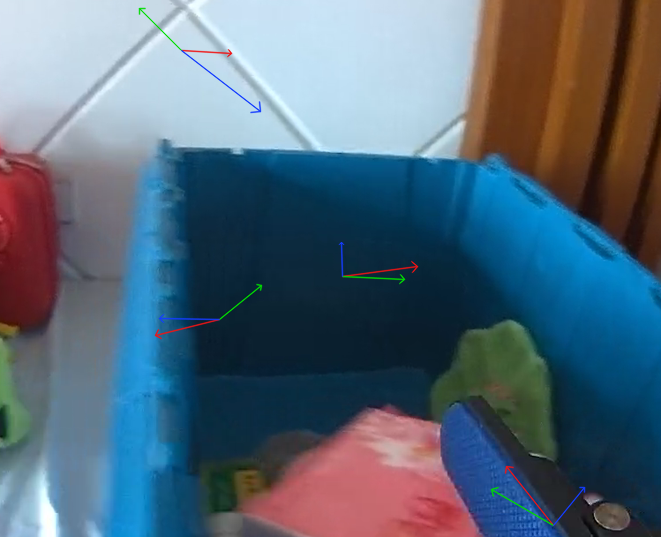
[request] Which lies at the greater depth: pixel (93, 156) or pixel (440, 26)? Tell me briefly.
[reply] I'd go with pixel (440, 26).
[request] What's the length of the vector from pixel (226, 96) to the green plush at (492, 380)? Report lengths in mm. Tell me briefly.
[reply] Around 534 millimetres.
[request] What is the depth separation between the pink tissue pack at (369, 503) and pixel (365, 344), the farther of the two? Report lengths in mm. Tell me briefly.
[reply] I'd say 529 millimetres.
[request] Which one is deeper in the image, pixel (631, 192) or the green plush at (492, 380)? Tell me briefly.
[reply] Pixel (631, 192).
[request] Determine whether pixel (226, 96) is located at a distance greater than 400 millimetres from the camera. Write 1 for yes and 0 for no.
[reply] 1
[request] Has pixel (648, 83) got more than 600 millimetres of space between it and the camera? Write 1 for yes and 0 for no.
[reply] 1
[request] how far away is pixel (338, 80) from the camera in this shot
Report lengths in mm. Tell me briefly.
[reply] Depth: 822 millimetres.
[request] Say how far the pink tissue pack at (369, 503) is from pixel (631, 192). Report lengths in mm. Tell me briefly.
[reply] Close to 937 millimetres.
